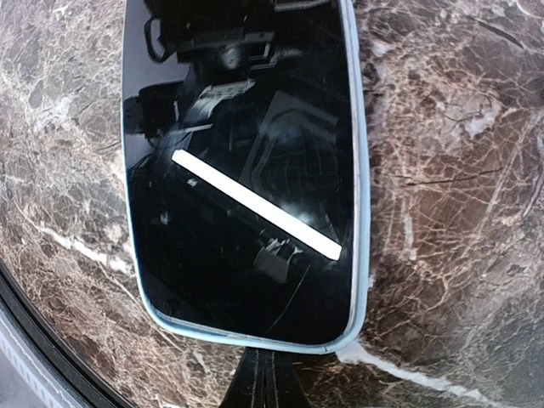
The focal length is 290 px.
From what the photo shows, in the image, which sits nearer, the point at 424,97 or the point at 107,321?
the point at 424,97

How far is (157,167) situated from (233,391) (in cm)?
7.0

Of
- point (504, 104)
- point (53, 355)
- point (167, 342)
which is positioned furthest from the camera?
point (53, 355)

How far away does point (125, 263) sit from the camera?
11.0 centimetres

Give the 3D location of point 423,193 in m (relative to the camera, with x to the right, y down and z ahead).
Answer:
(0.046, -0.003, 0.075)

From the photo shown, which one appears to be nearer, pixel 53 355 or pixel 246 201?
pixel 246 201

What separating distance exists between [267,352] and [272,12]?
10.5cm

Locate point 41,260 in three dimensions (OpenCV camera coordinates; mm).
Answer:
(-129, 32, 133)

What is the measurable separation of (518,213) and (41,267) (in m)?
0.223

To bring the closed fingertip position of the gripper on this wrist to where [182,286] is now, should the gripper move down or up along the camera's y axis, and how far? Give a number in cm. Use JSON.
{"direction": "up", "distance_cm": 2.6}

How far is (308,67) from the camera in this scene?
72mm

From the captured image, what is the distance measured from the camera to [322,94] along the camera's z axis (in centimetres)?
7.2

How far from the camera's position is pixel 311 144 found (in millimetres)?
75

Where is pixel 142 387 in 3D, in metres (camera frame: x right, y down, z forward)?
(-0.063, 0.094, 0.121)

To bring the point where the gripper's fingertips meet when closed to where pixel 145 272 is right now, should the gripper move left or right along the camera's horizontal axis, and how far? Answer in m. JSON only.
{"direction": "left", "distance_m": 0.042}

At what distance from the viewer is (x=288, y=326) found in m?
0.082

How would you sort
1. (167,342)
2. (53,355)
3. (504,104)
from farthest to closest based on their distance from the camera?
(53,355), (167,342), (504,104)

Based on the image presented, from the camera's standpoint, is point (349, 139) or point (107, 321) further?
point (107, 321)

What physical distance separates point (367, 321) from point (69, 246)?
5.36 inches

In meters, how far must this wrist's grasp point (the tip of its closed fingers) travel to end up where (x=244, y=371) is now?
0.020

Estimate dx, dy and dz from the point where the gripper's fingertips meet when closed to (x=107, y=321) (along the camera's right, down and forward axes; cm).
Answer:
(-7.7, 0.5, 2.7)

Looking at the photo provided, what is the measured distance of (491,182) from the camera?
68 mm

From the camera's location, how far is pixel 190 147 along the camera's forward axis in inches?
3.33

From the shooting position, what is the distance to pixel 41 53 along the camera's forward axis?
0.383ft

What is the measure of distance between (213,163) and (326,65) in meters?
0.042

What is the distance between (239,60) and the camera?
77mm

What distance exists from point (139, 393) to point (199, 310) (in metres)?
0.087
